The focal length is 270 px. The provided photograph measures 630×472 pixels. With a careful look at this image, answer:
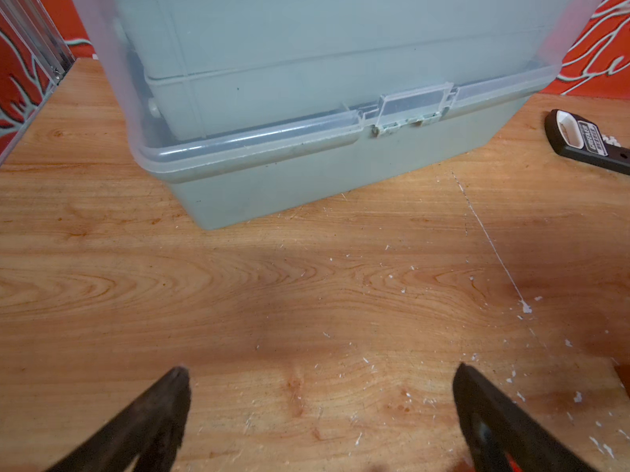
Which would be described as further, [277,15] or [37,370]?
[37,370]

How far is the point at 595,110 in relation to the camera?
46.8 cm

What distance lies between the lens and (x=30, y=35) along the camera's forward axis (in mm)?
383

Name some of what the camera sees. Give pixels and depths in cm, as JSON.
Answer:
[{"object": "grey lidded box", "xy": [303, 101], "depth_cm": 19.6}]

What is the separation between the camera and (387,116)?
0.214m

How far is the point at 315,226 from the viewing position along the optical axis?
29.7 centimetres

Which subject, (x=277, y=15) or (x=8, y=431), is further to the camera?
(x=8, y=431)

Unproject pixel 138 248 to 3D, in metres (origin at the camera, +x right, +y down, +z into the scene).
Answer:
(-0.175, 0.012, 0.267)

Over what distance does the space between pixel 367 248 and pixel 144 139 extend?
216 mm

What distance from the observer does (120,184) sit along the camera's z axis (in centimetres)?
30.2

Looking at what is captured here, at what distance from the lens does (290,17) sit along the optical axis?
0.483 ft

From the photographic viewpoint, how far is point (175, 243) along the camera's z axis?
272mm

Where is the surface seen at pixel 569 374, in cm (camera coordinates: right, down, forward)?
(23.3, 11.9, 24.5)

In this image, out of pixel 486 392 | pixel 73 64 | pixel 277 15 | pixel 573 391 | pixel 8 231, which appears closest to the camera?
pixel 486 392

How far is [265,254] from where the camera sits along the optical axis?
0.275 meters

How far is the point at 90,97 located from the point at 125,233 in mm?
235

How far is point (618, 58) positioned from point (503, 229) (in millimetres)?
422

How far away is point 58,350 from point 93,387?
0.045 m
